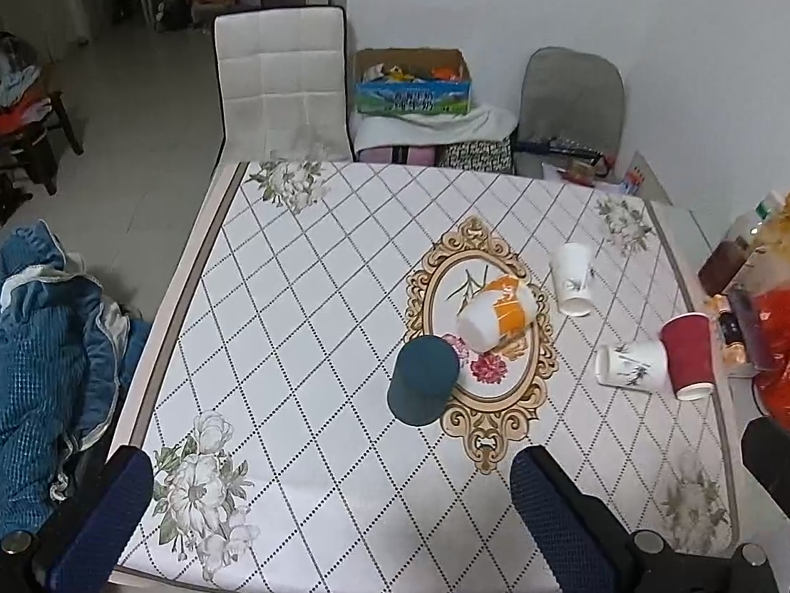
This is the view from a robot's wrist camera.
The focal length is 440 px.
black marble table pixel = Not in frame.
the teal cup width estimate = 6.3 cm.
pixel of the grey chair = (570, 108)
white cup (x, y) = (573, 279)
